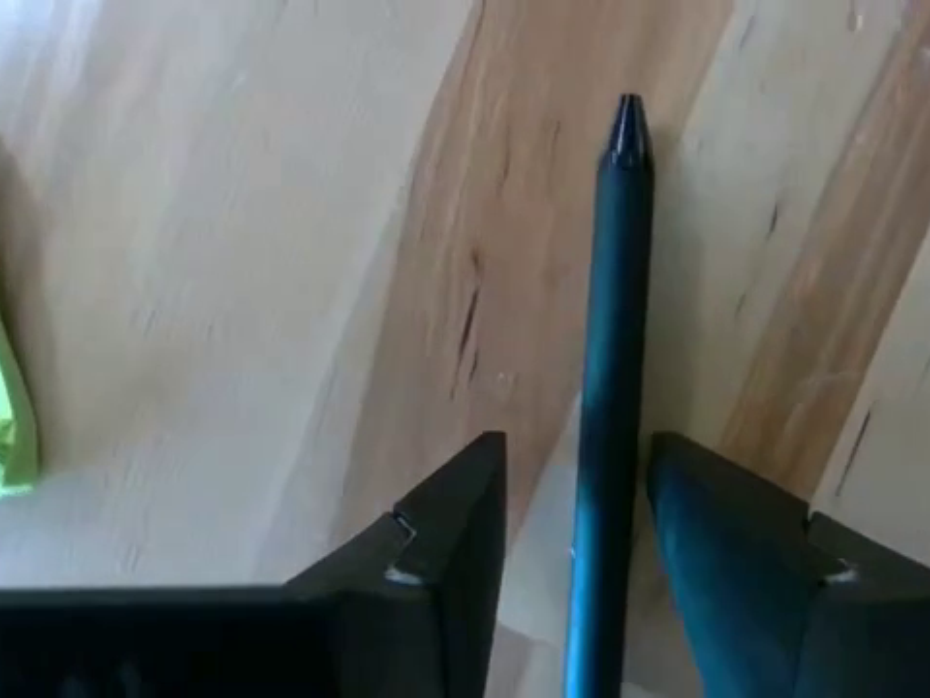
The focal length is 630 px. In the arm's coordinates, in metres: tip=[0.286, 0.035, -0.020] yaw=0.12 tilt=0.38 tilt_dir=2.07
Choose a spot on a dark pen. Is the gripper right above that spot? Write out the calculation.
Dark pen: at (611, 291)
Going straight down, the gripper lands at: (591, 464)
Gap right in the picture: about 0.003 m
Gap up in the picture: about 0.028 m
Picture right, in the arm's axes = (cos(yaw), sin(yaw)) = (cos(0.12), sin(0.12)) = (0.993, 0.120)
Picture up, in the arm's axes = (-sin(yaw), cos(yaw)) = (-0.120, 0.993)
Move = gap right * picture right + gap up * picture up = 0.003 * (0.993, 0.120) + 0.028 * (-0.120, 0.993) = (0.000, 0.028) m
Target = tip + move = (0.286, 0.035) + (0.000, 0.028) = (0.286, 0.063) m
Distance to move = sqrt(0.000^2 + 0.028^2) = 0.028 m
Lined up (within 0.02 m)? 0.028 >= 0.02, so no
